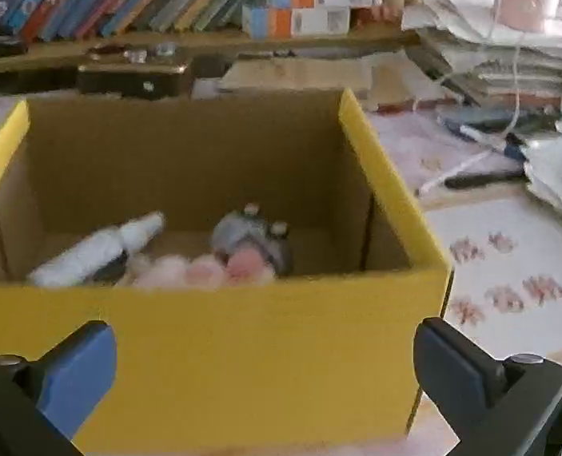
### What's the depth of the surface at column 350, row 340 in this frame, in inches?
10.3

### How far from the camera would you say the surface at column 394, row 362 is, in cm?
27.4

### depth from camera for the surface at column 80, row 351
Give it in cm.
11.2

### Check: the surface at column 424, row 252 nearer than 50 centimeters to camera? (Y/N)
Y.

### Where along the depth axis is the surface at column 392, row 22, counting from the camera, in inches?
33.9

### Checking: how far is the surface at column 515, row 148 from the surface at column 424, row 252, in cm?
39.1

